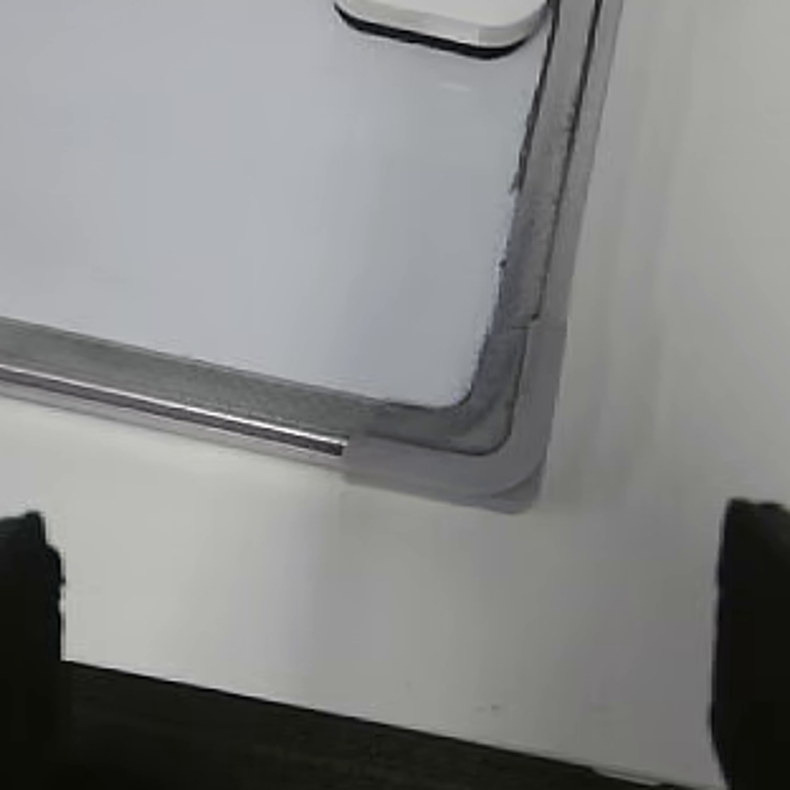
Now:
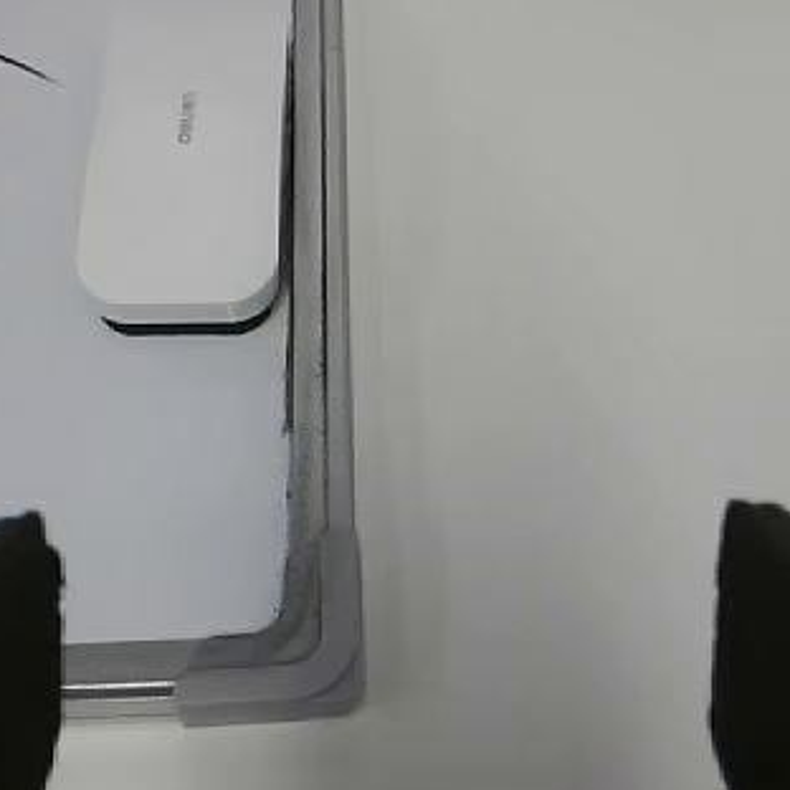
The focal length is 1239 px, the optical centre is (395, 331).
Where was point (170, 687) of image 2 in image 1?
[340, 446]
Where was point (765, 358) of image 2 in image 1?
out of view
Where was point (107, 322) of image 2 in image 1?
[340, 12]
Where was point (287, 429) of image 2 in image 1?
[516, 186]
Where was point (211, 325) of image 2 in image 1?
[456, 43]
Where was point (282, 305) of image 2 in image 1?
[540, 35]
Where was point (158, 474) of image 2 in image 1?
[365, 205]
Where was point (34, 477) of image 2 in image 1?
[233, 175]
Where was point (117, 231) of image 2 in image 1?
out of view
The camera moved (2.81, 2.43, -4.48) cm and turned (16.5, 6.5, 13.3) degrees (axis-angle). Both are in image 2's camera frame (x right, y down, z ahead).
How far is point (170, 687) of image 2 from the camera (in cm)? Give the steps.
Same point in image 1: (340, 446)
Lens distortion: small
With the camera's turn undone = (340, 446) rotated by (-16.5, -6.5, -13.3) degrees = (263, 855)
Disparity in y = 855 − 687 = 168 px
Pixels from centre = 855 − 331 = 524 px
Depth = (focal length × move down − pixels from centre × move ahead) / disparity = (1239 × 2.43 − 524 × (-4.48)) / 168 = (3010.77 − (-2347.52)) / 168 = 5358.29 / 168 = 31.9 cm
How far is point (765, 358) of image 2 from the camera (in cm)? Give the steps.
Same point in image 1: out of view, so can't triangulate
Estimated depth ≈ 38.8 cm
